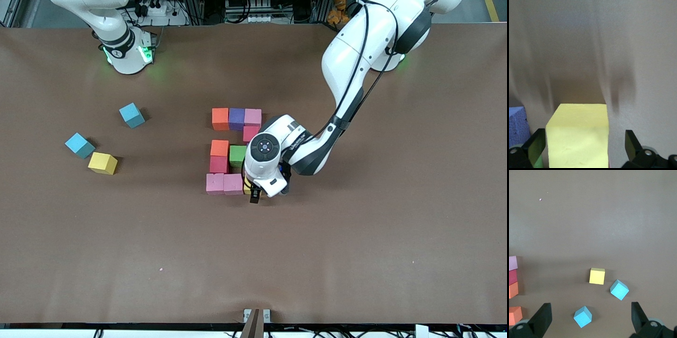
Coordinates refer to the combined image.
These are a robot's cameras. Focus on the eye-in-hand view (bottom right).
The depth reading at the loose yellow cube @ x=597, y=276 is 59 cm.
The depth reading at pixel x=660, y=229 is 61 cm.
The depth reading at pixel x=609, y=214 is 62 cm.
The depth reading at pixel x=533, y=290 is 68 cm.
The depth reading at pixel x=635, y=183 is 60 cm.
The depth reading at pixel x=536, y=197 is 64 cm.
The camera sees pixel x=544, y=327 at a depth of 13 cm.
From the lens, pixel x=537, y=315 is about 12 cm away.
